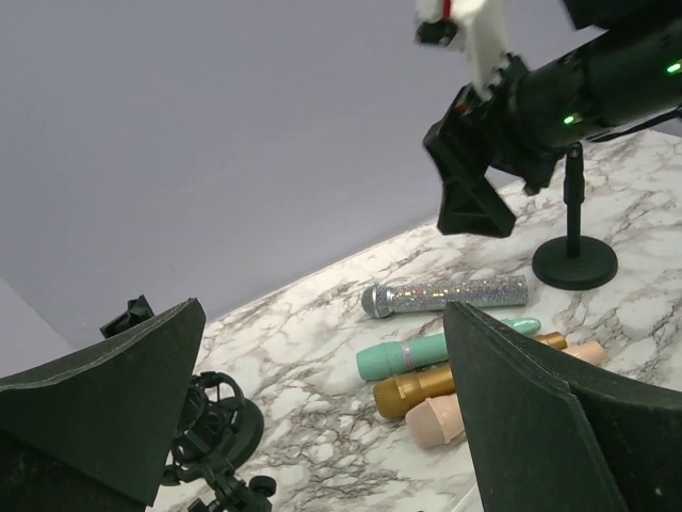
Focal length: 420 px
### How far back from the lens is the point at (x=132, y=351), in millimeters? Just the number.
98

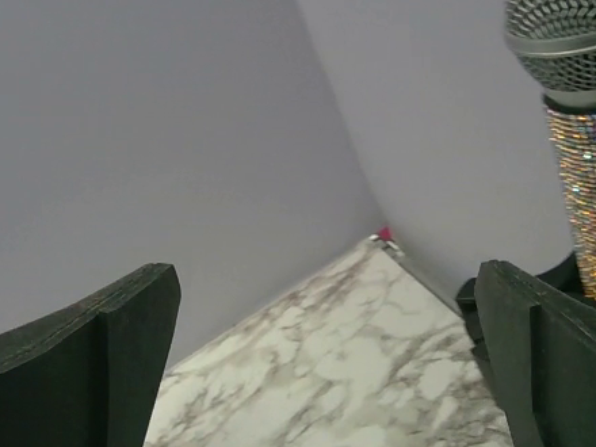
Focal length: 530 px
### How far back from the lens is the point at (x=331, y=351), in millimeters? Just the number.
681

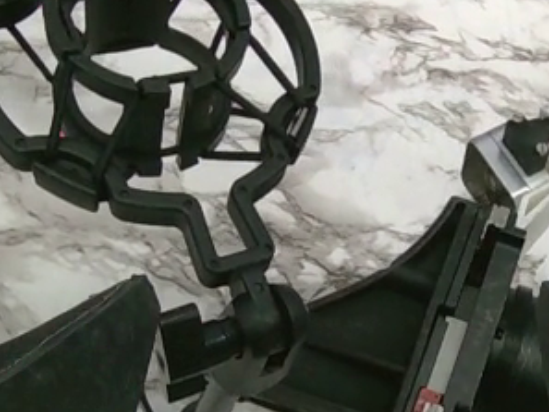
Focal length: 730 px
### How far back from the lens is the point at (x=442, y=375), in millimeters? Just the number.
251

